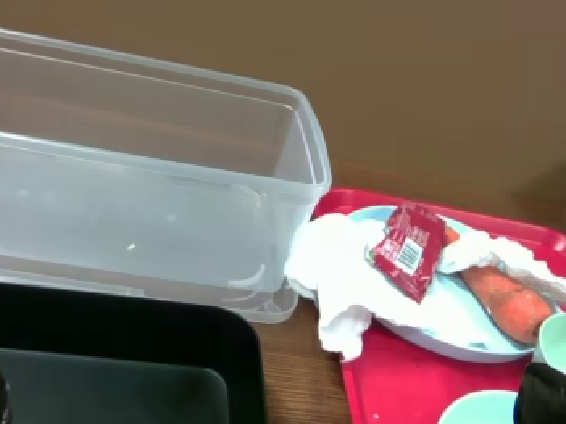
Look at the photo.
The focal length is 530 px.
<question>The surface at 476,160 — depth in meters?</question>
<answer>0.645 meters</answer>
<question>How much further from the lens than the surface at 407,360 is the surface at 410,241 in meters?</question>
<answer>0.069 meters</answer>
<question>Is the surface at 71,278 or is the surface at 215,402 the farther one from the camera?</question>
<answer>The surface at 71,278</answer>
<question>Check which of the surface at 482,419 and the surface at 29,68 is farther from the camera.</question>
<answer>The surface at 29,68</answer>
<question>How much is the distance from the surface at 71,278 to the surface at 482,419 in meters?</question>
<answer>0.260 meters</answer>
